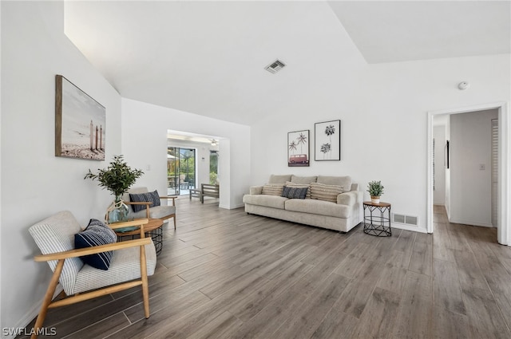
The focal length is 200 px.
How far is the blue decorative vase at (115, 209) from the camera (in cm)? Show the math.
Endpoints: (117, 199), (117, 222)
Actual size ≈ 28.3 cm
Size in pixels = 222 - 199 = 23 px
Depth = focal length × actual size / size in pixels = 200 × 28.3 / 23 = 246.1 cm
